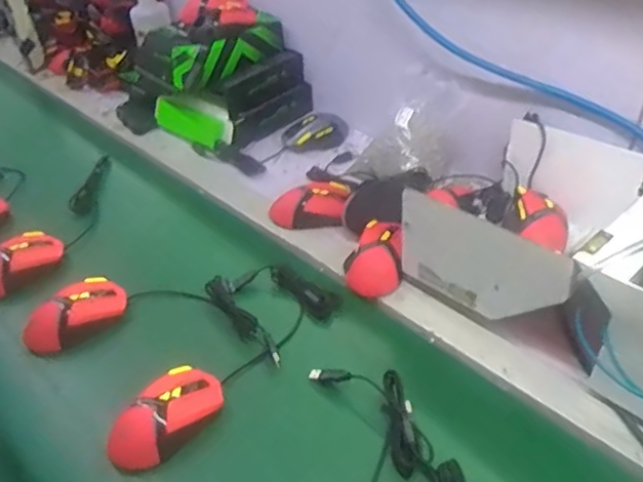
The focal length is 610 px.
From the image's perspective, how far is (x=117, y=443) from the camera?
59.5 centimetres

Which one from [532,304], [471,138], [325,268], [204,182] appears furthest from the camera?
[204,182]

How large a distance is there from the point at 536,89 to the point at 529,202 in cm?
15.7

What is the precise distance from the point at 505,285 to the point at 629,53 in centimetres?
39.5

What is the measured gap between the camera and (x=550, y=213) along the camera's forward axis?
73.2cm

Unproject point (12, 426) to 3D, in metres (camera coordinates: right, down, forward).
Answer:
(-0.360, 0.216, 0.698)

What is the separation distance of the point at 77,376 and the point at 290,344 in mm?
263

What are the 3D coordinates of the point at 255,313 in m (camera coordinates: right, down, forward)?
(-0.083, 0.091, 0.764)

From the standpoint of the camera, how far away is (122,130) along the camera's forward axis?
1.21 metres

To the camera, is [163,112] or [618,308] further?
[163,112]

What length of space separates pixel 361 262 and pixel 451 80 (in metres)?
0.31

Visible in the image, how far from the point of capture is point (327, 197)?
86.0 centimetres

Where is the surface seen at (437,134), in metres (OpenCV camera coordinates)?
(0.170, -0.156, 0.899)

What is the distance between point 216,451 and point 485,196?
1.621ft

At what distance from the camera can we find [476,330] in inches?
27.84

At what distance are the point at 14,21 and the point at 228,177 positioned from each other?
733mm

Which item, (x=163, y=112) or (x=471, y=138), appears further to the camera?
(x=163, y=112)

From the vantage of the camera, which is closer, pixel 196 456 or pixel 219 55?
pixel 196 456

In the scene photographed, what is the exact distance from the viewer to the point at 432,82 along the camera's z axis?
0.89 meters

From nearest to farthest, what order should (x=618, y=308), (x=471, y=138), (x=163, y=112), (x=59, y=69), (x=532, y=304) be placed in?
(x=618, y=308) → (x=532, y=304) → (x=471, y=138) → (x=163, y=112) → (x=59, y=69)

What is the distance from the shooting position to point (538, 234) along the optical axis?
0.72m

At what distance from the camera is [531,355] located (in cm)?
66.7

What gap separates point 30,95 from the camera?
4.732 feet
